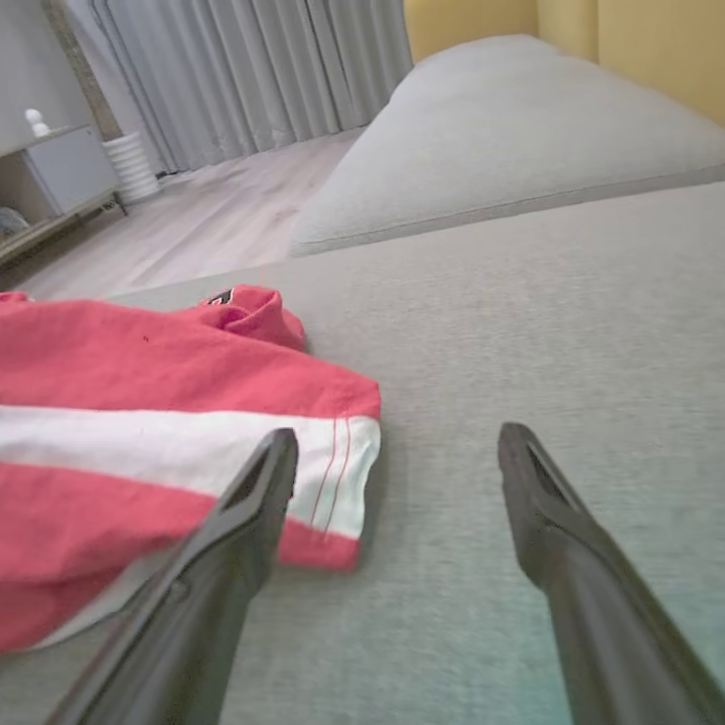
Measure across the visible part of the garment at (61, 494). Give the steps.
Actual span ~ 13.5 cm
Edge pixels: (57, 302), (64, 636)
Span in the image = sqrt((64 - 57)**2 + (636 - 302)**2) = 334 px
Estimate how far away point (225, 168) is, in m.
3.363
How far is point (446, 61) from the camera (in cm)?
170.5
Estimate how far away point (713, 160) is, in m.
0.506
